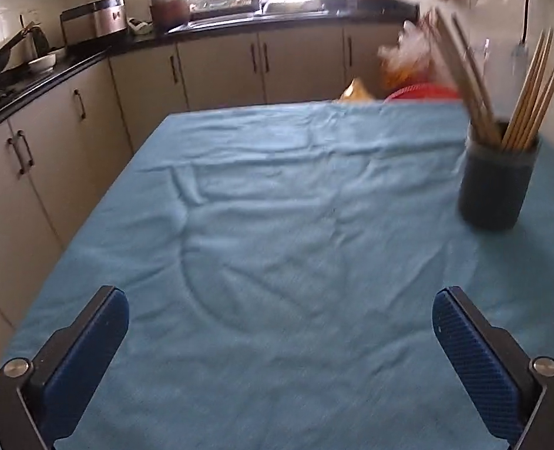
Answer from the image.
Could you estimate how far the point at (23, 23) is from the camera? 135.3 cm.
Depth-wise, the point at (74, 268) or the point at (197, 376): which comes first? The point at (197, 376).
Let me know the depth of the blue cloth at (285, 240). 36.3 cm.
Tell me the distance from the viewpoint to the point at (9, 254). 88.3 cm.
